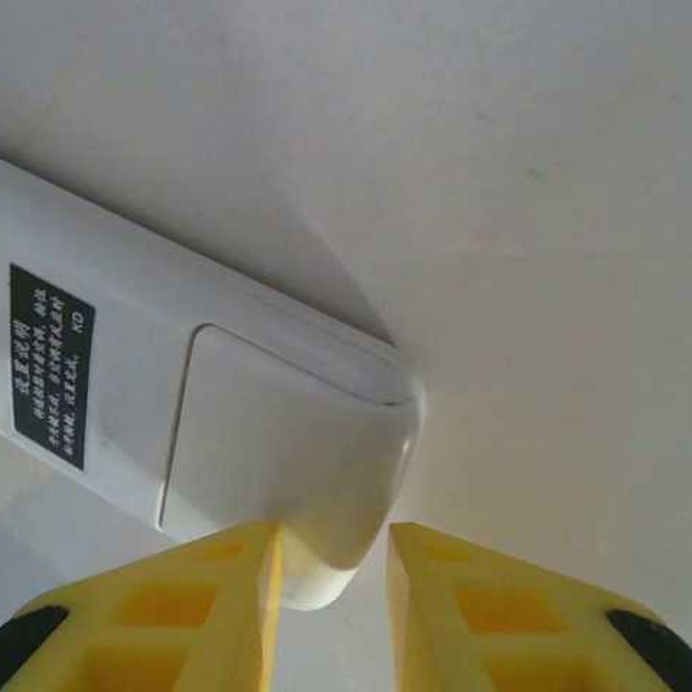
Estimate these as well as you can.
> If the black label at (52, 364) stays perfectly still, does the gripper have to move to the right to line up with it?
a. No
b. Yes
a
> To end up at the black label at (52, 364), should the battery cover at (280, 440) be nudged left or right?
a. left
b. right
a
